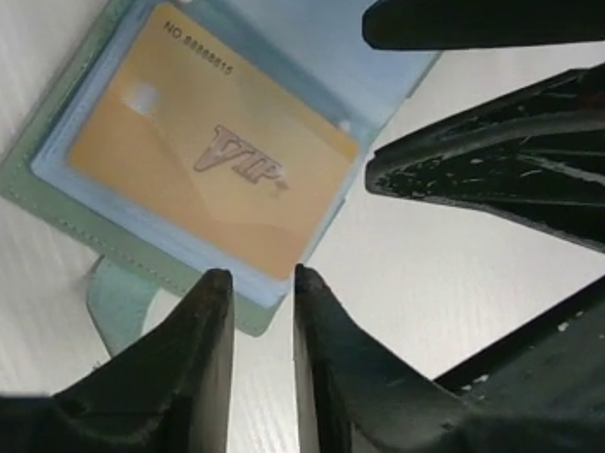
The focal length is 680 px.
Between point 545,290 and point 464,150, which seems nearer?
point 464,150

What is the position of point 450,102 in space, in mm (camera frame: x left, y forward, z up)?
(-56, 261, 48)

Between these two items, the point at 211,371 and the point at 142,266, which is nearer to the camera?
the point at 211,371

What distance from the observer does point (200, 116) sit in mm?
201

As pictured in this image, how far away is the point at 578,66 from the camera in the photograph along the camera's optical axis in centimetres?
29.4

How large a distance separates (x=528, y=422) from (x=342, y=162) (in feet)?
0.65

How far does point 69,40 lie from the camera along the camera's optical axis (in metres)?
0.18

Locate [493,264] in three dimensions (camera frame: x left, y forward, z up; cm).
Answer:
(-8.3, 29.9, -1.6)

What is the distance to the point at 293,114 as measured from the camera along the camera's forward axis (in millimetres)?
217

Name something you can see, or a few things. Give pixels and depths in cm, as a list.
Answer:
- gold-orange credit card [214,155]: 20.6 cm

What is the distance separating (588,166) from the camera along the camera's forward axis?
13.7 centimetres

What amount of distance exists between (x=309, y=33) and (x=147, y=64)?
0.06 metres

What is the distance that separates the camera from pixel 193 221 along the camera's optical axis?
20.9 cm

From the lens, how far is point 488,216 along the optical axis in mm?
290

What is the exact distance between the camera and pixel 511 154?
0.14 meters

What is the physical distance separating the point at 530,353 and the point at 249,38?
0.681 feet

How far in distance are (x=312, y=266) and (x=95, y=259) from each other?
0.08 m

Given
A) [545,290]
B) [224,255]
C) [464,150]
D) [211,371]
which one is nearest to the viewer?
[211,371]
